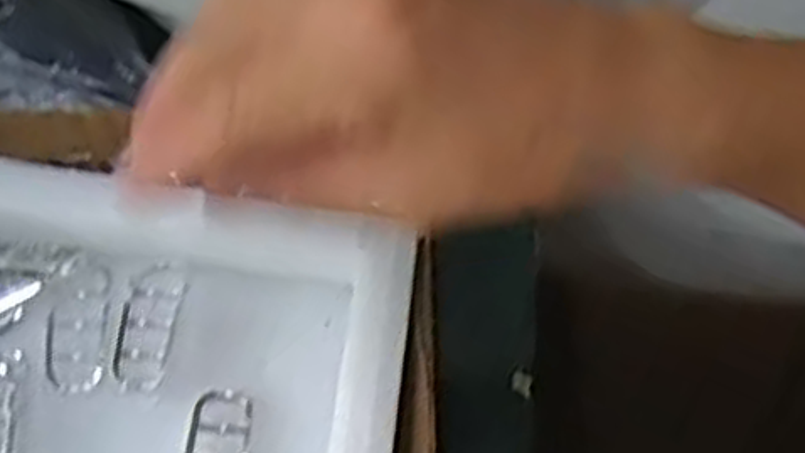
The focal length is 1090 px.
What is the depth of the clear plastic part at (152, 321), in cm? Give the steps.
Opposite edges: (162, 264), (129, 393)
Actual span ~ 4.7 cm
Apparent span = sqrt((162 - 129)**2 + (393 - 264)**2) = 133 px
Depth = focal length * actual span / apparent span = 1090 * 4.7 / 133 = 38.5 cm
